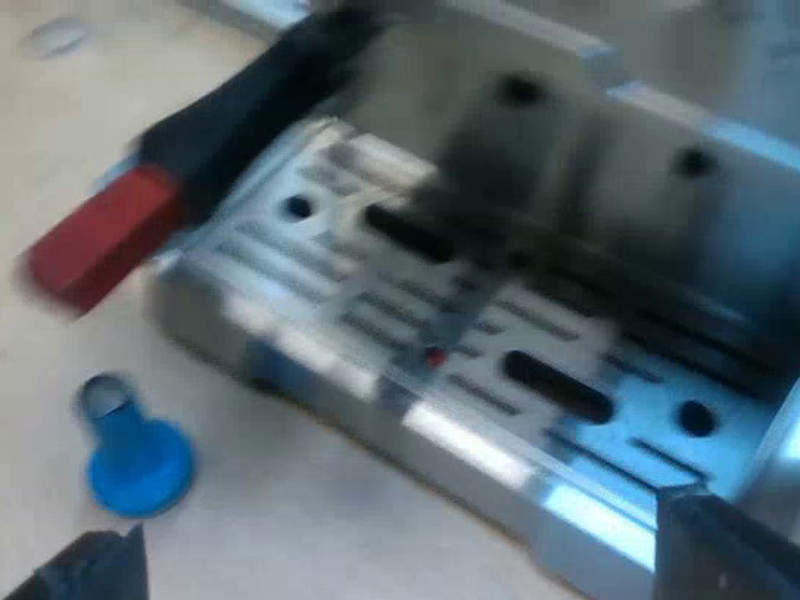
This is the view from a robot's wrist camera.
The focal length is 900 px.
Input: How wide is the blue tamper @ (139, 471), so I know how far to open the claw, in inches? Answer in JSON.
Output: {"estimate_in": 1.6}
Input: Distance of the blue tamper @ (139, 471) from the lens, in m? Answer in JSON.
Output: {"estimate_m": 0.418}
